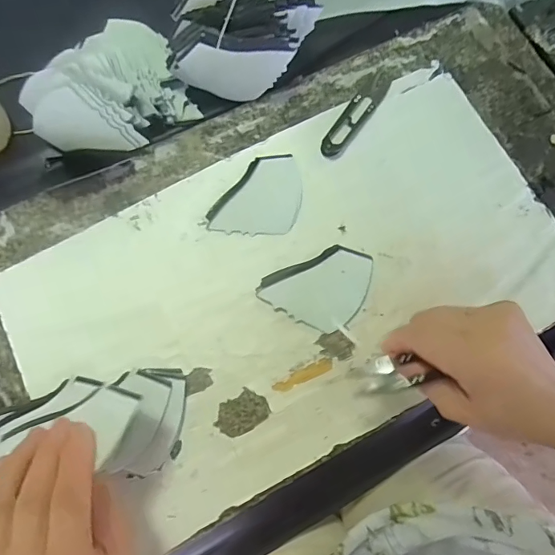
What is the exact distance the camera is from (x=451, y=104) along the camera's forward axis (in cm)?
41.8

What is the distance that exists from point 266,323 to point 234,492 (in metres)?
0.129

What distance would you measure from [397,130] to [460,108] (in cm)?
6.7

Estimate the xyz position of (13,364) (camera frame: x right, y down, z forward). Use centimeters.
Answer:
(-20.6, 6.8, 34.9)

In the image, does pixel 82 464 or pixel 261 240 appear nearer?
pixel 82 464

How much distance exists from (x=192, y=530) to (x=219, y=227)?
9.20 inches

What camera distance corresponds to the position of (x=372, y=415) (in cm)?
35.1

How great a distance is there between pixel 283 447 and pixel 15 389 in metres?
0.210

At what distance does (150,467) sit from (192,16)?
0.365 m

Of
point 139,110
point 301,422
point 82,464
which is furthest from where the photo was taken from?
point 139,110

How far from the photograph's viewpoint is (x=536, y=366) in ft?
0.877

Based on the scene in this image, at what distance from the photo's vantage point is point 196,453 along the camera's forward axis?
0.340 m

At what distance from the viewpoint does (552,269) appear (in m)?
0.389

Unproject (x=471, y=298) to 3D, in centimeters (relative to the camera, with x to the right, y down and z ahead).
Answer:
(16.2, 1.8, 37.5)

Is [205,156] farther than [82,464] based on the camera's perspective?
Yes

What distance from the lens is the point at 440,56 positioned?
436mm

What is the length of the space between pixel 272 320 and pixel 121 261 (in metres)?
0.134

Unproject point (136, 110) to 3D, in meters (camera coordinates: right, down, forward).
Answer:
(-0.120, -0.142, 0.381)

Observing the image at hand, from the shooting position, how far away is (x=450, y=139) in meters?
0.405

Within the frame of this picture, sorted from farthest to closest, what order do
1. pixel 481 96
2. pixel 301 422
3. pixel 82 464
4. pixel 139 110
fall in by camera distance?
pixel 481 96, pixel 139 110, pixel 301 422, pixel 82 464

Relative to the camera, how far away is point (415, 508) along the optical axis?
419 millimetres

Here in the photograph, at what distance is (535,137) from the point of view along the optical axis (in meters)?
0.421

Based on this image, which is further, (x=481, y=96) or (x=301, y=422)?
(x=481, y=96)
